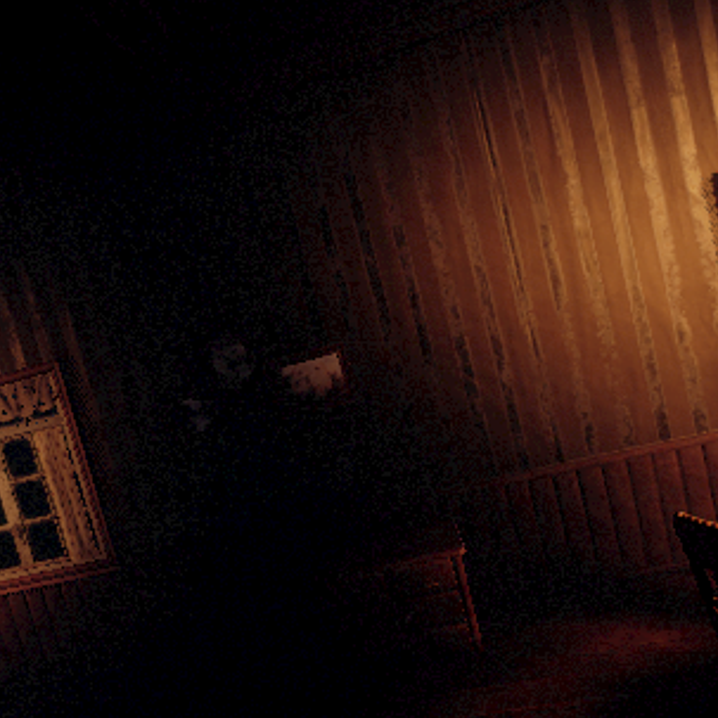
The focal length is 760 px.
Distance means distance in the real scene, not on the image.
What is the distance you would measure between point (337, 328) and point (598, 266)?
1695 millimetres

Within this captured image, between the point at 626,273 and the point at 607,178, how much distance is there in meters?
0.61

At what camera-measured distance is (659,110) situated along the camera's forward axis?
17.2 ft

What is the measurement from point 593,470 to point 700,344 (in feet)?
3.35

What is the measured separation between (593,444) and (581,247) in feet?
4.25

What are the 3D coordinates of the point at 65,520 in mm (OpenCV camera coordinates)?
(-2239, 1232, 5406)

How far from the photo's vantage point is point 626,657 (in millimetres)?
4461

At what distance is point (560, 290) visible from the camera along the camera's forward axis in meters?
5.33

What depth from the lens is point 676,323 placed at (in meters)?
5.36

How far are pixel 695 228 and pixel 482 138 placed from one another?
1.43 m

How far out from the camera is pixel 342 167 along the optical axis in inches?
207

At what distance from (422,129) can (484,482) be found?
2391 millimetres

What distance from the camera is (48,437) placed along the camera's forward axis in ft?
17.6

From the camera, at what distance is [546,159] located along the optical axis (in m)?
5.26

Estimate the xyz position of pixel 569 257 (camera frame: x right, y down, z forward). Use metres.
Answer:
(1.30, -0.63, 5.31)

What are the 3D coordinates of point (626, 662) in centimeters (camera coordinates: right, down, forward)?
(144, 169, 441)

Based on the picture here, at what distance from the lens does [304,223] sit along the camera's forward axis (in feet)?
17.3

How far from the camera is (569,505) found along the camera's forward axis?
17.8 ft
